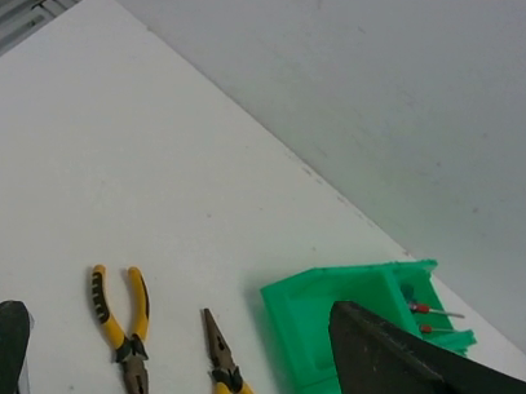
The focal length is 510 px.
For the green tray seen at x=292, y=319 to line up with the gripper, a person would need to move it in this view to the left.
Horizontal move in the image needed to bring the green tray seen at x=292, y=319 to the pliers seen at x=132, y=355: left.
